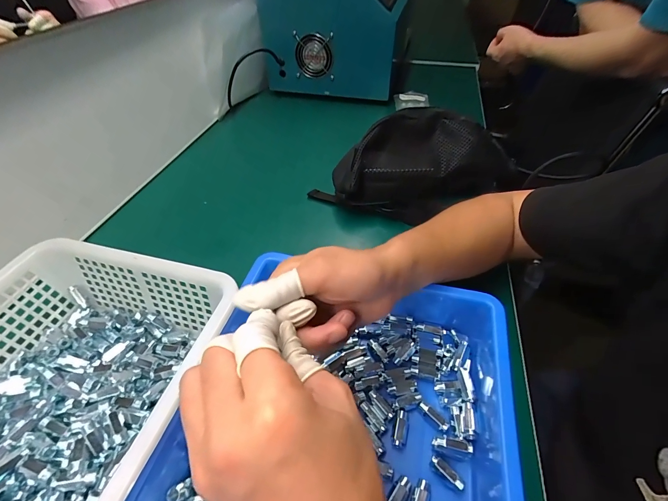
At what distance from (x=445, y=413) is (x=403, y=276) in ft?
0.46

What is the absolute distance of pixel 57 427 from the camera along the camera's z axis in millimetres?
251

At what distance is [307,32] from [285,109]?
17.6 centimetres

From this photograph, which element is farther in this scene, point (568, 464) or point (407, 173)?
point (407, 173)

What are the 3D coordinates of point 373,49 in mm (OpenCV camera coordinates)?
(80, -410, 640)

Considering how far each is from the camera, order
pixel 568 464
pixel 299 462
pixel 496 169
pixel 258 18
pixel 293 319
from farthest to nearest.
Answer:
pixel 258 18 > pixel 496 169 > pixel 568 464 > pixel 293 319 > pixel 299 462

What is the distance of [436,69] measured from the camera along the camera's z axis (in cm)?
93.0

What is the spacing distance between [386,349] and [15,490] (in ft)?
0.99

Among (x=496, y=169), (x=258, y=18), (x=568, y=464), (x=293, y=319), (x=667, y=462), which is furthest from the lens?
(x=258, y=18)

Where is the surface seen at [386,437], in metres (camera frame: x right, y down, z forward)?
(0.045, 0.160, 0.269)

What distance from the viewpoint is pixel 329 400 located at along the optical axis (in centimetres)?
15.5

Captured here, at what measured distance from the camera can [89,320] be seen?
0.32 meters

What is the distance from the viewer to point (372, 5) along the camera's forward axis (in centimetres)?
58.7

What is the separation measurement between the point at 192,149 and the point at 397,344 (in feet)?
1.85

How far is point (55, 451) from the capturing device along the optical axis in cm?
23.6

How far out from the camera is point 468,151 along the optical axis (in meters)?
0.44

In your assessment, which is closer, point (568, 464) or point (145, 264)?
point (145, 264)

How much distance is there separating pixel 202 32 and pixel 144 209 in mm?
337

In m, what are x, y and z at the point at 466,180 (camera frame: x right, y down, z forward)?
(0.190, -0.101, 0.450)

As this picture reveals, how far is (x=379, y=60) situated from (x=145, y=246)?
0.61m

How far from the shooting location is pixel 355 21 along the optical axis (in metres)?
0.61

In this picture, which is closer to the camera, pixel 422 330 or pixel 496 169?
pixel 422 330

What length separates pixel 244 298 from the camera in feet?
0.65
